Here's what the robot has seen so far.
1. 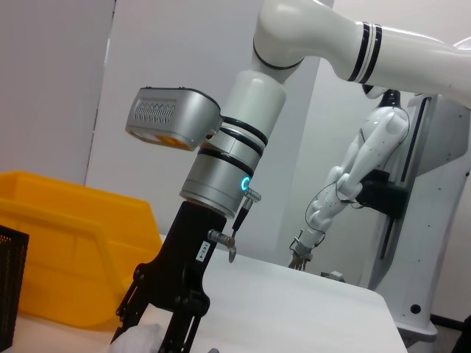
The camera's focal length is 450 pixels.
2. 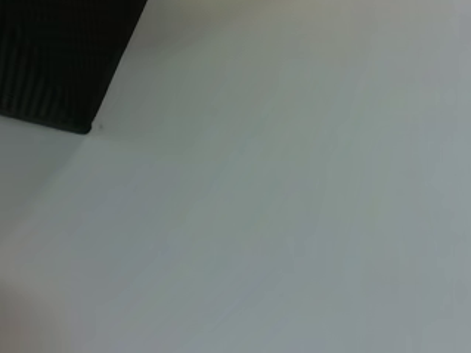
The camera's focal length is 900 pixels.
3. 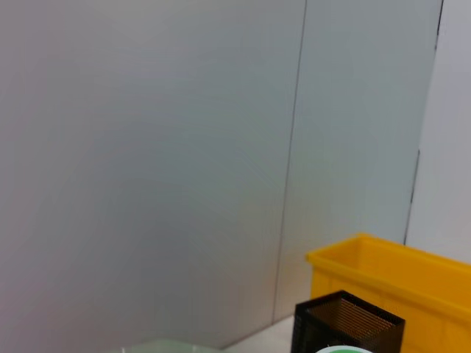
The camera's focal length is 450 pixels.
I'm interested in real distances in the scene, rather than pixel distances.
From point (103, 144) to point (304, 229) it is 0.33 meters.
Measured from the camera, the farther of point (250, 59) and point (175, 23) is point (250, 59).
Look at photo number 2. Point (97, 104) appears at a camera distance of 0.27 meters.
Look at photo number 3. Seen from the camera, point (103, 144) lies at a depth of 0.37 meters.
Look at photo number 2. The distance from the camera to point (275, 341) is 0.23 meters.
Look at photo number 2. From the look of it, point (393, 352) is 0.23 meters from the camera.
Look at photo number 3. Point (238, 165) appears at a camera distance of 0.49 meters.
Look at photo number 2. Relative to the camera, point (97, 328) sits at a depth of 0.24 meters.
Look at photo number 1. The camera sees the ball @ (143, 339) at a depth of 0.39 meters.
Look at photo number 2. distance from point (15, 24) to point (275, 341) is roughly 0.10 meters
